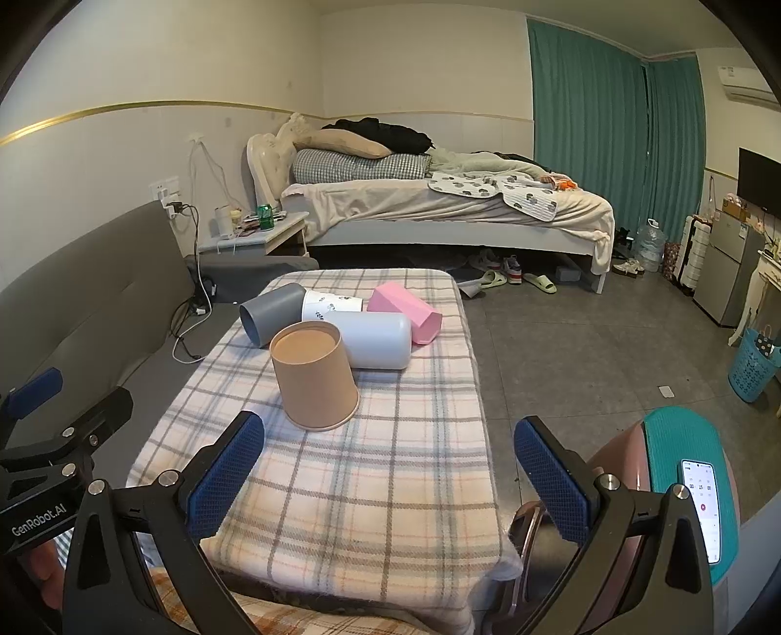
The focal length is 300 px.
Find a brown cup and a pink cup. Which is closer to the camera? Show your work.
Brown cup: pixel (313, 371), depth ~ 26.4 cm
Pink cup: pixel (389, 298), depth ~ 41.6 cm
Comparison: 26.4 < 41.6
Closer: brown cup
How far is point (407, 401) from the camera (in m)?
0.329
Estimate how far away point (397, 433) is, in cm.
29.2
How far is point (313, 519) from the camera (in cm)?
21.2
